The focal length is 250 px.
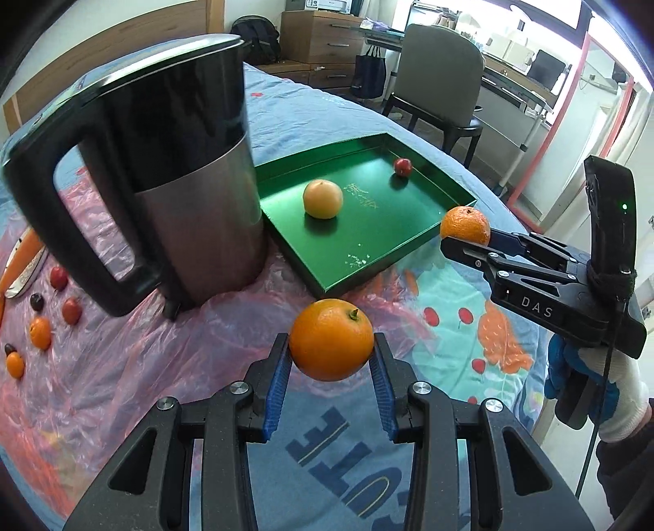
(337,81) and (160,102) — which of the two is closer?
(160,102)

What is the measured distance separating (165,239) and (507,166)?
69.22 inches

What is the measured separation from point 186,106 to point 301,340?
5.32 inches

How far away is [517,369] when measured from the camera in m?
0.230

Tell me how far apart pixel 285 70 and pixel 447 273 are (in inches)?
63.90

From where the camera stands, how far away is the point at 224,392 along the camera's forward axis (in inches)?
2.88

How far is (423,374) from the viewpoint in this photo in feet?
0.720

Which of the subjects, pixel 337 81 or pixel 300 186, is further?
pixel 337 81

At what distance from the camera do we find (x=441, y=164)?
0.420 meters

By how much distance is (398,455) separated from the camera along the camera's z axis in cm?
18.4

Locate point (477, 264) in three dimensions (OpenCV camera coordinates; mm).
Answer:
(104, -8, 154)

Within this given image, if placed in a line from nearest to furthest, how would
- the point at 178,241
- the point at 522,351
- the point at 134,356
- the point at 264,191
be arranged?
the point at 178,241 < the point at 134,356 < the point at 522,351 < the point at 264,191

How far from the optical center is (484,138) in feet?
3.998

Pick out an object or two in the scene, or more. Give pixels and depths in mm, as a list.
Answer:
- smooth orange [332,339]: 97 mm
- pink plastic sheet [135,368]: 184 mm

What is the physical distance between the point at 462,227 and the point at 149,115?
0.221 metres

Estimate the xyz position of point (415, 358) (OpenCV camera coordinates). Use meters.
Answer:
(0.086, 0.081, 0.227)

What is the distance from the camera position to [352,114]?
0.521 m

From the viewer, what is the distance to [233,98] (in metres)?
0.123
